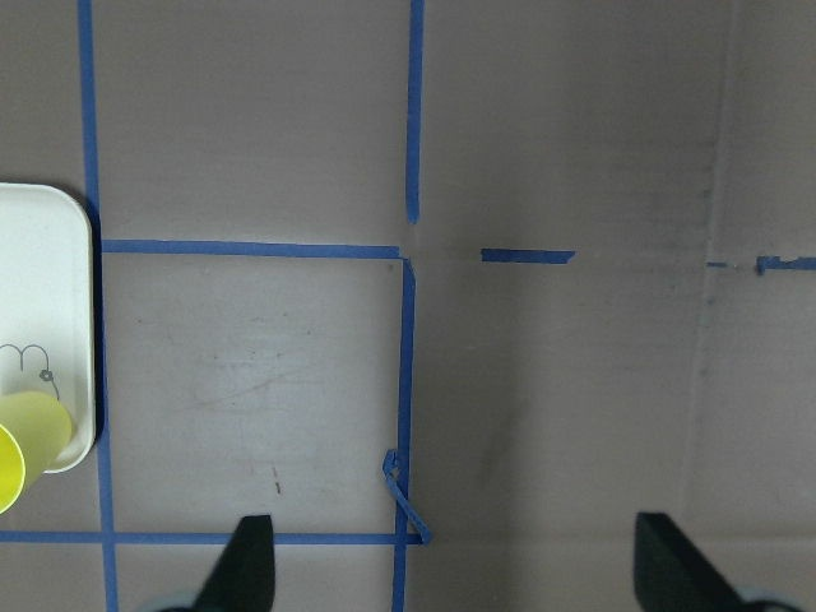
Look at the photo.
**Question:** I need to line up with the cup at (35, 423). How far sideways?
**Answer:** left by 27.7 centimeters

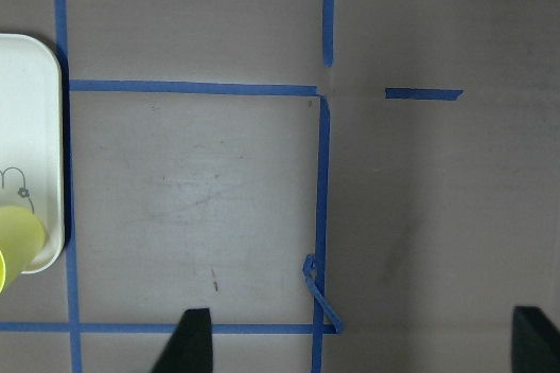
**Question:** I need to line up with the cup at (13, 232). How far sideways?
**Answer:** left by 27.7 centimeters

